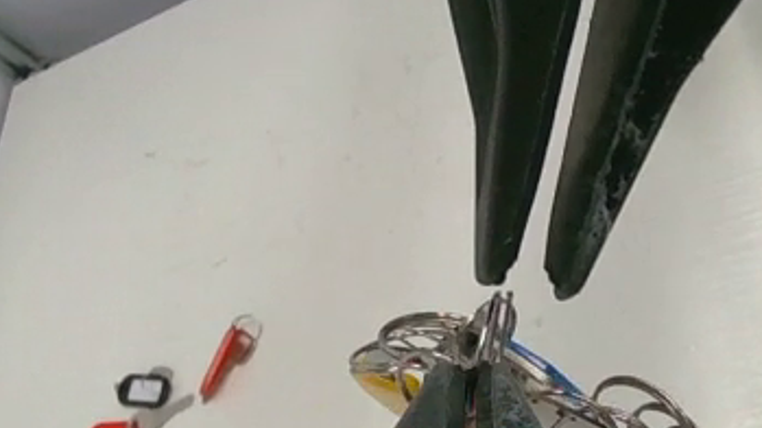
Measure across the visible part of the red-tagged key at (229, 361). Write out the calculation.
Actual size: about 5.7 cm
Edges: (211, 398), (251, 318)
Apparent size = sqrt((251 - 211)^2 + (398 - 318)^2) = 89 px
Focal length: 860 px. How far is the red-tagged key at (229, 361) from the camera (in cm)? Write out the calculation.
Distance = focal length * actual size / apparent size = 860 * 5.7 / 89 = 55.1 cm
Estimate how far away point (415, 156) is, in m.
0.560
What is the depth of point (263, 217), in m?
0.599
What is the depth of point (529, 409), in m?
0.119
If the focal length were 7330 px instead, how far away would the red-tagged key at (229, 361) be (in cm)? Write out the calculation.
Distance = focal length * actual size / apparent size = 7330 * 5.7 / 89 = 469.4 cm
